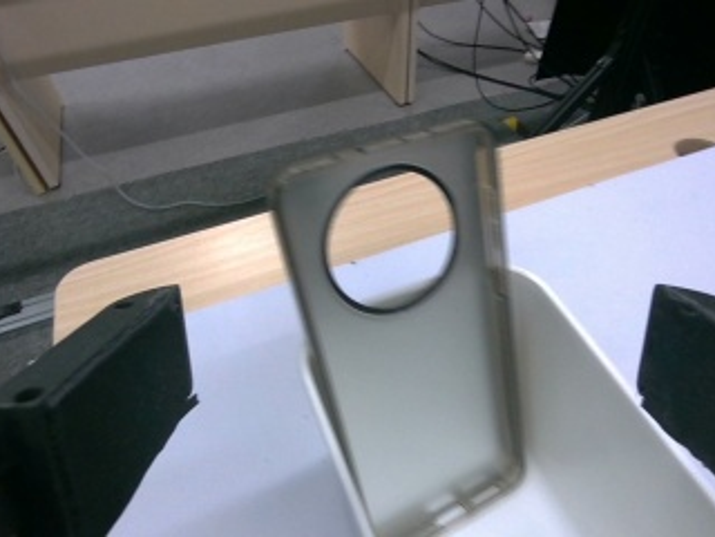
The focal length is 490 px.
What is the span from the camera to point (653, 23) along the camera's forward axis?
120.2 centimetres

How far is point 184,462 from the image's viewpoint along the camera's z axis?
0.806ft

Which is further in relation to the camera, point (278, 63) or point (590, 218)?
point (278, 63)

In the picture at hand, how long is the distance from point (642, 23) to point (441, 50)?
940 millimetres

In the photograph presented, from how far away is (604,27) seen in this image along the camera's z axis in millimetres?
1309

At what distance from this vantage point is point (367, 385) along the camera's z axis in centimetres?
16.8

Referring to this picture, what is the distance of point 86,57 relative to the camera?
132.6 centimetres

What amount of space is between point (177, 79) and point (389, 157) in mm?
2102

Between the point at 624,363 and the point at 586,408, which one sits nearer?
the point at 586,408

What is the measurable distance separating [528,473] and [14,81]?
1.60 meters

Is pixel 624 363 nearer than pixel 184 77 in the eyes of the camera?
Yes

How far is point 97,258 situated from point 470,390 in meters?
1.36

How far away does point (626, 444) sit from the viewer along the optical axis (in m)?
0.15

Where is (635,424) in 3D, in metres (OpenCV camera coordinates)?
(0.087, 0.049, 0.148)

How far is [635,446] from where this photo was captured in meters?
0.15

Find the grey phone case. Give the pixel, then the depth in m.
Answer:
[405, 336], 0.169 m

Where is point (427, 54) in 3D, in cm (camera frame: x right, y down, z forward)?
(29.6, -89.5, 201.9)

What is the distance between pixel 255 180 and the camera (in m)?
1.51
